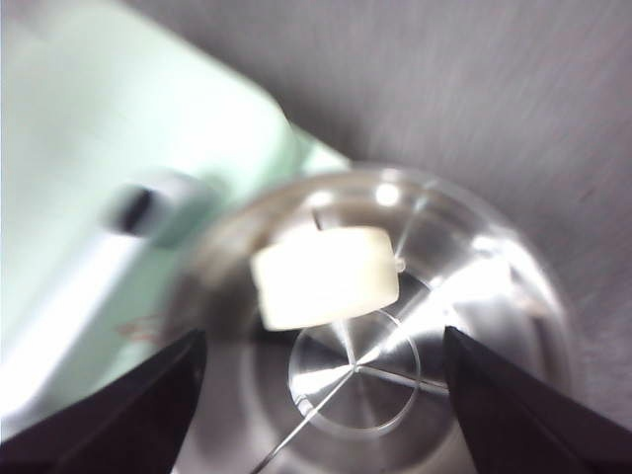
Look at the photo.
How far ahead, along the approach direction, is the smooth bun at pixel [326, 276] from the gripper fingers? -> About 4.6 cm, forward only.
